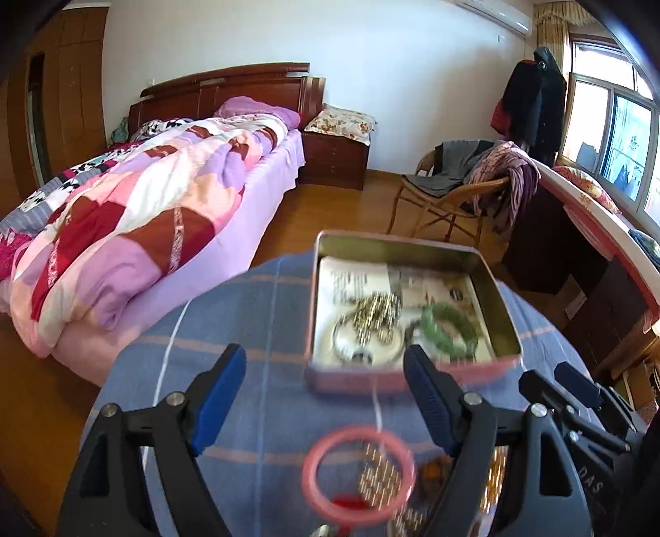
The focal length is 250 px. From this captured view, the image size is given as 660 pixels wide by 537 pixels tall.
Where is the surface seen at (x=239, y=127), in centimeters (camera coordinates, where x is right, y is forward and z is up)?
(-46.4, 118.2, 86.3)

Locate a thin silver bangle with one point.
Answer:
(350, 345)

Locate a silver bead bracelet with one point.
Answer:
[378,314]

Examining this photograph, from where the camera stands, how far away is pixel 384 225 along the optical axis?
159.8 cm

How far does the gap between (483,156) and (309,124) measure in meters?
1.316

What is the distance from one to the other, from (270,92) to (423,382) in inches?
87.97

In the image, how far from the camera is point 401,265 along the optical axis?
297 millimetres

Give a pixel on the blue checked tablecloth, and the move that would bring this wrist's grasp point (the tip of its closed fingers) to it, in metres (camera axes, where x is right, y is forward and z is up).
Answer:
(248, 330), offset (-0.068, 0.092, -0.011)

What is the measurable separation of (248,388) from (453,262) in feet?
0.876

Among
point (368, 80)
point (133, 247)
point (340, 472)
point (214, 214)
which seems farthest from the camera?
point (368, 80)

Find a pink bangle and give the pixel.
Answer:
(356,470)

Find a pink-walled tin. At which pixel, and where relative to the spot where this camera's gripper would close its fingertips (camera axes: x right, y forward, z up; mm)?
(396,243), offset (82, 140, 76)

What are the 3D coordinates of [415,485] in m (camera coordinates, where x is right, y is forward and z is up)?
(0.070, 0.133, -0.152)

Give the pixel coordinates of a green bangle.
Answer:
(450, 326)

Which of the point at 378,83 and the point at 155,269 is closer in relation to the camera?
the point at 155,269

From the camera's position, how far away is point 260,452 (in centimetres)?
15.0

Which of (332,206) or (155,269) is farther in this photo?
(332,206)

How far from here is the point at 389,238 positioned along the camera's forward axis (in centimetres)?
26.8

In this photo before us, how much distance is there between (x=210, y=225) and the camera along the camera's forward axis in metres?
0.551

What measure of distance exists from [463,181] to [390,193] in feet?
3.126

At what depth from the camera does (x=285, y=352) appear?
21.4 centimetres

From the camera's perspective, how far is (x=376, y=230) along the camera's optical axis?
1.548 m

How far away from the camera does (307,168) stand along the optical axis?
1888mm
